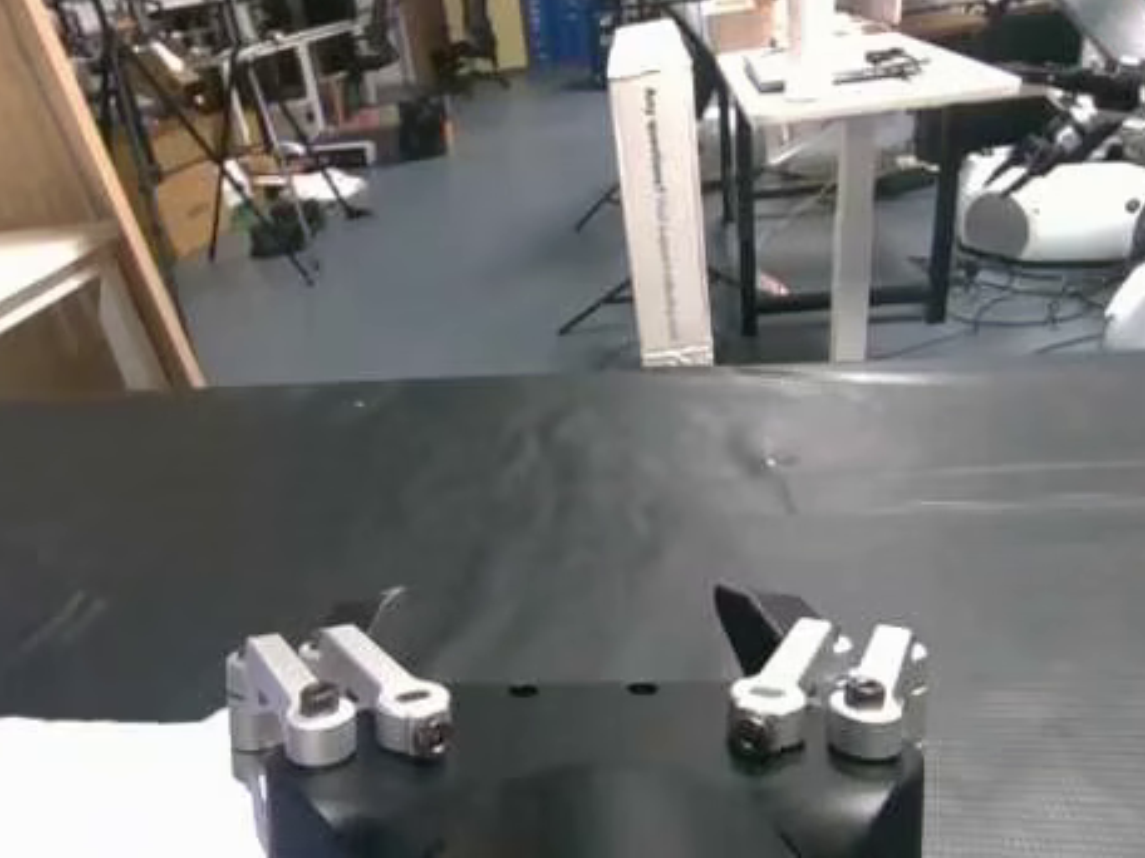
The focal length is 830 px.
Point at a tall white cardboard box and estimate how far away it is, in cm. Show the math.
Position in the image: (656, 189)
Edge pixels: (621, 196), (701, 190)
Span in pixels = √((701 - 621)² + (196 - 190)²) = 80 px
True span ≈ 11.5 cm
Distance from the camera = focal length · true span / span in pixels = 830 · 11.5 / 80 = 119.3 cm
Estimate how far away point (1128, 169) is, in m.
2.318
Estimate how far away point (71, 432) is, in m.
0.629
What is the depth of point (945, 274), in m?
2.143
